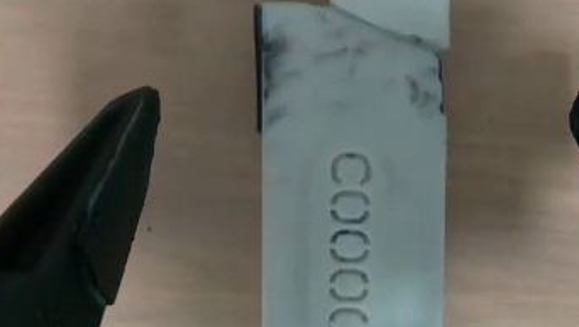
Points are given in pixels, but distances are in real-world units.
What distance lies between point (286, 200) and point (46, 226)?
0.165 ft

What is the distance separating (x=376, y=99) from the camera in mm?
120

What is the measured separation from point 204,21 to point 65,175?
0.058 metres

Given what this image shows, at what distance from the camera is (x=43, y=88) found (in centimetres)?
13.7

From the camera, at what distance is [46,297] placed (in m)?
0.077

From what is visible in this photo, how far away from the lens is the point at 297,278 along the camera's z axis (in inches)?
4.84

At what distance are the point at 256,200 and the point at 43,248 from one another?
2.28 inches

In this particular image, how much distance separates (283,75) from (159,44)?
3.5 centimetres

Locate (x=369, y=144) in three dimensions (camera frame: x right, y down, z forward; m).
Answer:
(0.018, -0.004, 0.121)

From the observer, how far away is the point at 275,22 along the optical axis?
0.396ft

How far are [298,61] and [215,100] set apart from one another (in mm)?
26

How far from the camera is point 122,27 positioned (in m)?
0.136

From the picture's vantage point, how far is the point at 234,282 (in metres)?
0.136

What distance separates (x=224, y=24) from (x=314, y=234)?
5.6cm

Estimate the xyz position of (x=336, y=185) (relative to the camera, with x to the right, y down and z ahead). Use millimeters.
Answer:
(10, 4, 121)

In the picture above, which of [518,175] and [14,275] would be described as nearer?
[14,275]

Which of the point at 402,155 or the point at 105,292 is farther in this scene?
the point at 402,155

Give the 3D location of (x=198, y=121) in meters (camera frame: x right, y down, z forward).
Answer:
(-0.022, -0.011, 0.136)

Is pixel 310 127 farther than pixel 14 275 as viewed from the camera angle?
Yes

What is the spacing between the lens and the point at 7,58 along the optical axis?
0.451 feet

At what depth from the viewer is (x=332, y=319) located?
0.123 m
